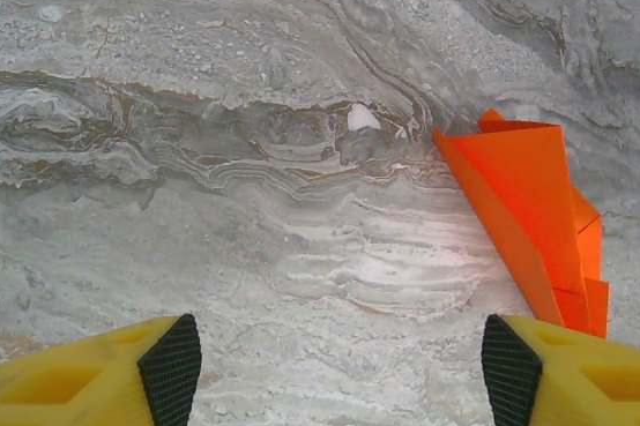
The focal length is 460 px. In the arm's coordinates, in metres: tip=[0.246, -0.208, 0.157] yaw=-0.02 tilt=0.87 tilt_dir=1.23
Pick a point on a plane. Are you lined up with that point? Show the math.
Plane: pixel (531, 197)
Where the gripper would land if lowered vertically: (239, 341)
Error right in the picture ~ 0.149 m
Error up in the picture ~ 0.075 m
Picture right, in the arm's axes = (cos(yaw), sin(yaw)) = (cos(-0.02), sin(-0.02)) = (1.000, -0.020)
Picture up, in the arm's axes = (-sin(yaw), cos(yaw)) = (0.020, 1.000)
Move = error right * picture right + error up * picture up = 0.149 * (1.000, -0.020) + 0.075 * (0.020, 1.000) = (0.150, 0.072) m
Goal = tip + move = (0.246, -0.208) + (0.150, 0.072) = (0.396, -0.136) m
Length of the move = sqrt(0.150**2 + 0.072**2) = 0.166 m
Lined up (within 0.02 m)? 0.166 >= 0.02, so no
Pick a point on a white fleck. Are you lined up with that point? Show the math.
White fleck: pixel (363, 118)
Where the gripper would land if lowered vertically: (239, 341)
Error right in the picture ~ 0.065 m
Error up in the picture ~ 0.130 m
Picture right, in the arm's axes = (cos(yaw), sin(yaw)) = (cos(-0.02), sin(-0.02)) = (1.000, -0.020)
Picture up, in the arm's axes = (-sin(yaw), cos(yaw)) = (0.020, 1.000)
Move = error right * picture right + error up * picture up = 0.065 * (1.000, -0.020) + 0.130 * (0.020, 1.000) = (0.068, 0.129) m
Goal = tip + move = (0.246, -0.208) + (0.068, 0.129) = (0.314, -0.079) m
Length of the move = sqrt(0.068**2 + 0.129**2) = 0.146 m
Lined up (within 0.02 m)? 0.146 >= 0.02, so no
